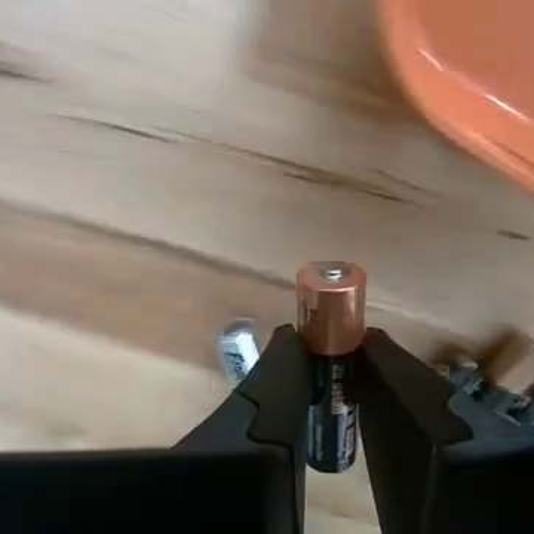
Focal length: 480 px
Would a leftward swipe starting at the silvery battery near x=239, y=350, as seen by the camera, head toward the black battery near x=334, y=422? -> no
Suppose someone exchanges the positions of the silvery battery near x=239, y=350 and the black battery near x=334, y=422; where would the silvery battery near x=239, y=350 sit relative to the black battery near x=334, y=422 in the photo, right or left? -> right
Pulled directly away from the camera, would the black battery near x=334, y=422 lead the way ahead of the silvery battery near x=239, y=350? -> no
